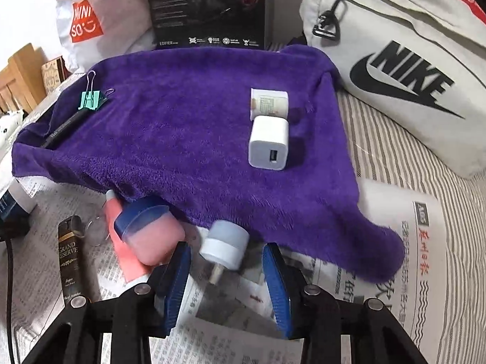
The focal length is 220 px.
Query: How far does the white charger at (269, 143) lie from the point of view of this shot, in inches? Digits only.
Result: 5.4
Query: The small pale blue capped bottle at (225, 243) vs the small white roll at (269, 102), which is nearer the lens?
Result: small pale blue capped bottle
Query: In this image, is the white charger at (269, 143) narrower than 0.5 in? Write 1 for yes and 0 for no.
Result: 0
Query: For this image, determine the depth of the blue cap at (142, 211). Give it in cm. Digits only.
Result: 11.9
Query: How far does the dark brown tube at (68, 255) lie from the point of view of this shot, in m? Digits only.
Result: 0.118
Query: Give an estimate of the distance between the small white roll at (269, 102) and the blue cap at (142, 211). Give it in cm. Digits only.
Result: 12.8
